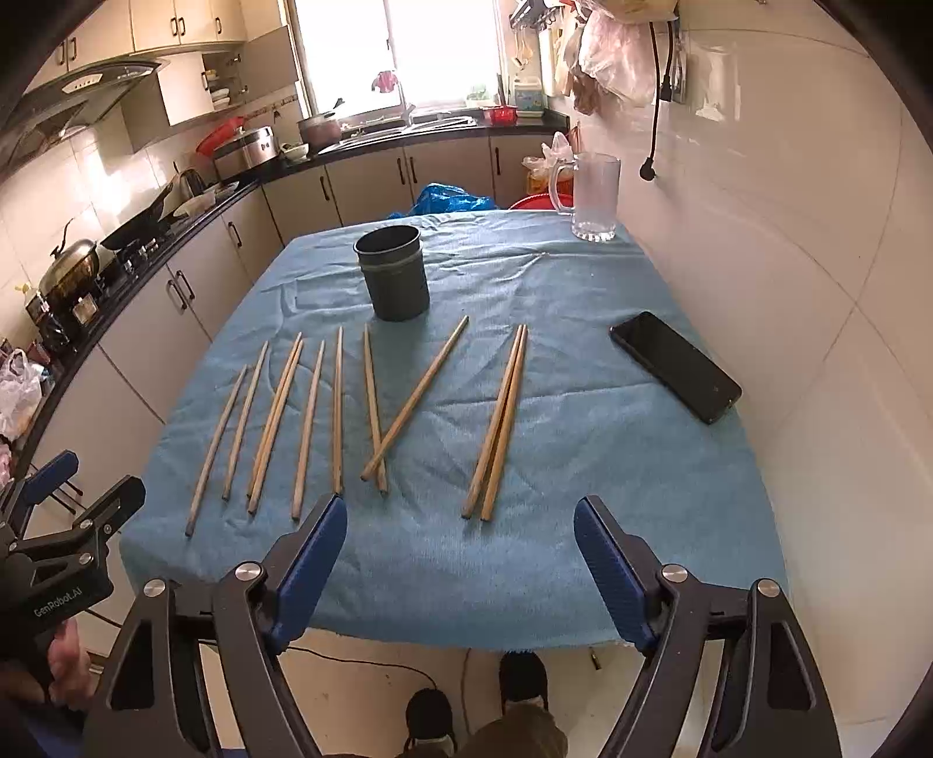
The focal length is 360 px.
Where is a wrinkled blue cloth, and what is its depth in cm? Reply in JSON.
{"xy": [419, 572], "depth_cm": 24.3}
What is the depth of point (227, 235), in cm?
113.4
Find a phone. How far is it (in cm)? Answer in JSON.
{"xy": [704, 388], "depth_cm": 31.4}
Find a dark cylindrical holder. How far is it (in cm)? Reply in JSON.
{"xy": [390, 251], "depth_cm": 36.4}
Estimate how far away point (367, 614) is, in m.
0.224
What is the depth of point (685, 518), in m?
0.243
